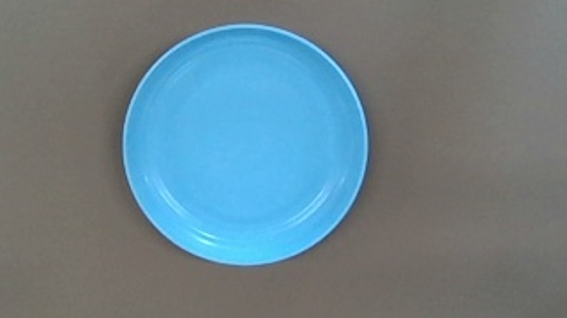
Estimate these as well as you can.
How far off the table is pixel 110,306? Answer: It's 0.0 cm up.
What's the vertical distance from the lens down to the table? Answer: It's 56.8 cm up.
